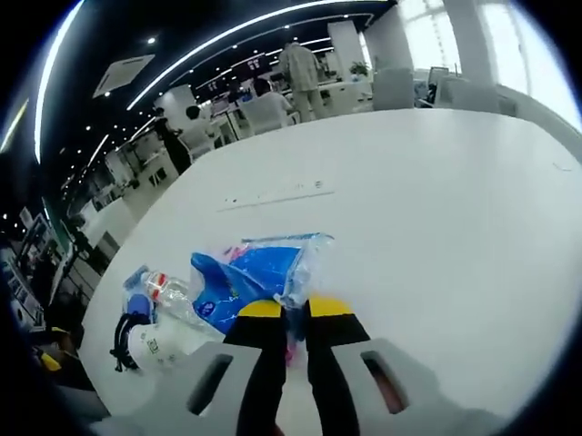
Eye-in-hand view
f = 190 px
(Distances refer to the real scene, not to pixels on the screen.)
Now find how far point column 304, row 98 is from point column 362, row 150.

Roughly 220.5 cm in a straight line.

How far away from the viewer does point column 366, row 282 sit?

Roughly 20.2 cm from the viewpoint.

Tell me if point column 304, row 98 is farther away than point column 184, row 68. Return a boolean.

false

Are the camera and point column 311, row 83 separated by more than 90 cm? Return a boolean.

true

What's the range from the camera to point column 336, row 346?

Somewhere near 6.3 cm.

Along the viewing direction, how far away is point column 362, row 150?

Point column 362, row 150 sits about 45.5 cm away.

What distance separates point column 213, row 244 from the camera?

Looks like 33.8 cm.

